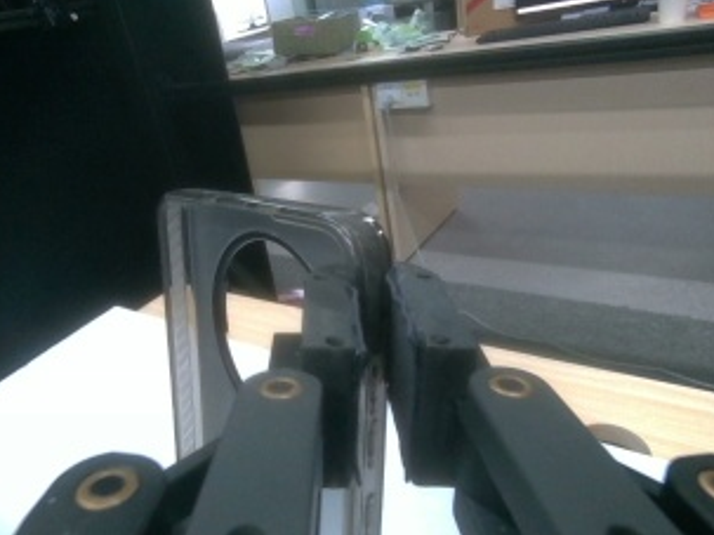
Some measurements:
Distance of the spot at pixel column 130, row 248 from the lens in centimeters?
148
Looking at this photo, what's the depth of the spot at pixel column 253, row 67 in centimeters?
188
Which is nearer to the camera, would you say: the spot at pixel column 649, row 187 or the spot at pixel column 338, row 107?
spot at pixel column 649, row 187
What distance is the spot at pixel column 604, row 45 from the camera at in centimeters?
113
